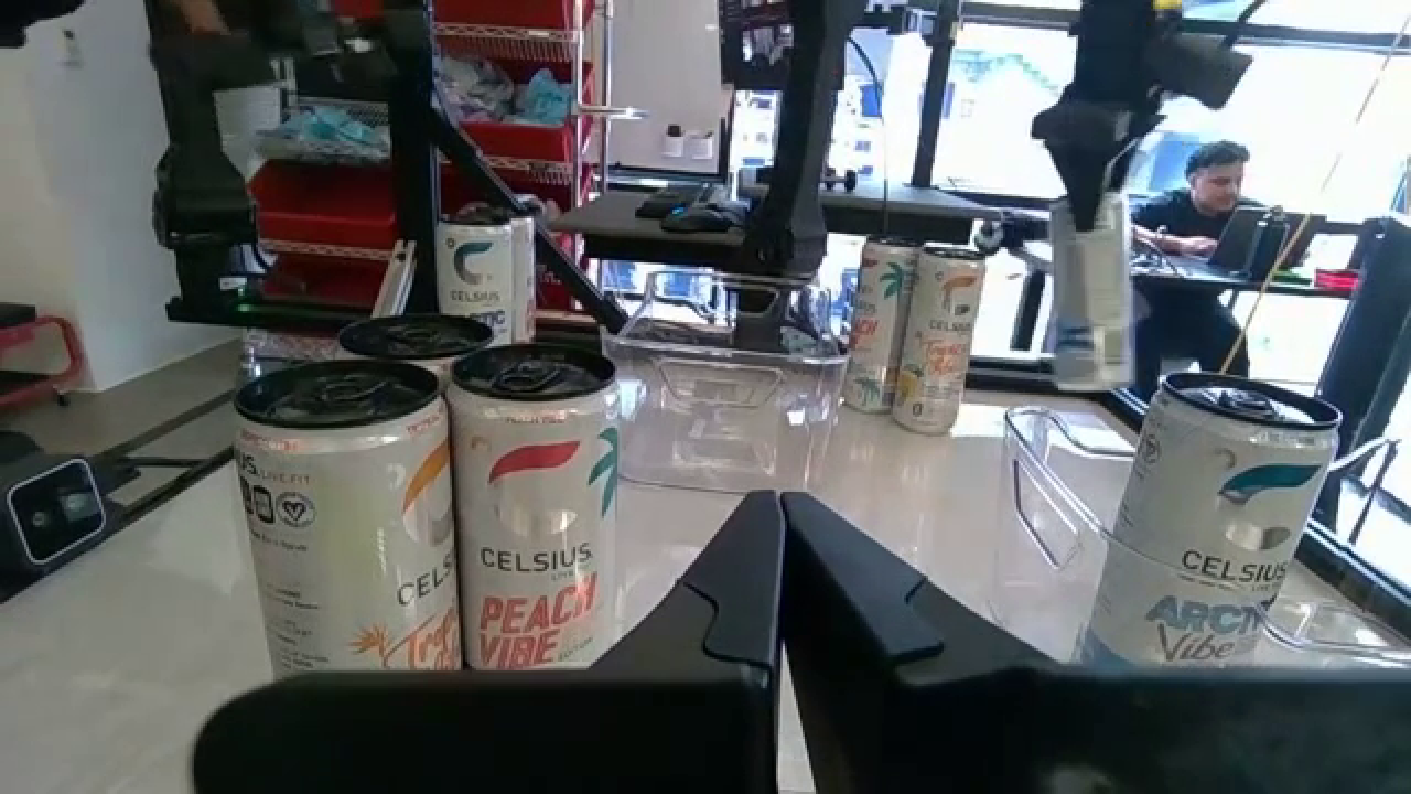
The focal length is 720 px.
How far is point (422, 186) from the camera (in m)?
0.738
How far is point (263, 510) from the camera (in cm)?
20.1
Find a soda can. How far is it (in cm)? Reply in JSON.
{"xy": [942, 312], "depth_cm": 62.0}
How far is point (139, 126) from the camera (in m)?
2.626
